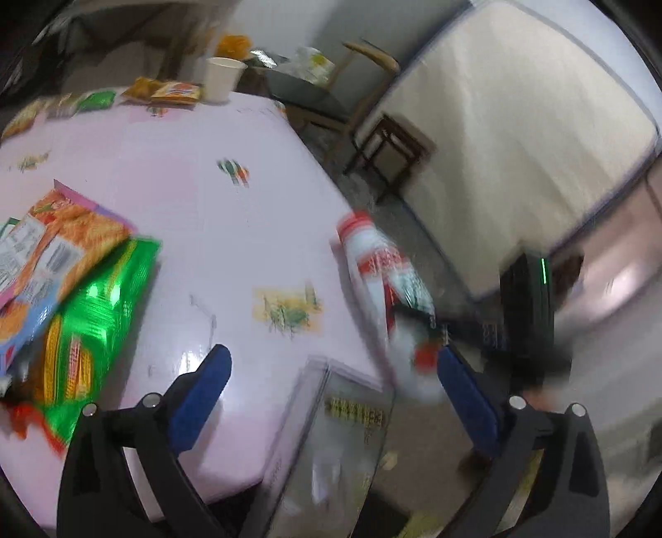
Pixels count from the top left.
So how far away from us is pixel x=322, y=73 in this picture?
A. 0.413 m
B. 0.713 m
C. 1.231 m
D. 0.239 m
C

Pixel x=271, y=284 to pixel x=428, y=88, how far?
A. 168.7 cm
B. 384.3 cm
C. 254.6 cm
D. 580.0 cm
A

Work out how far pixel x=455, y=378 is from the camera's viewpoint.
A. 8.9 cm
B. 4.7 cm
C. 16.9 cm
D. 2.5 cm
A

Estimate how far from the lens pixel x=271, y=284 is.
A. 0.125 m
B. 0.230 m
B

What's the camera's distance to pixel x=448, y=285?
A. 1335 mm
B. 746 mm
A

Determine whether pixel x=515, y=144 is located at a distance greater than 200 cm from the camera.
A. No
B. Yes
A

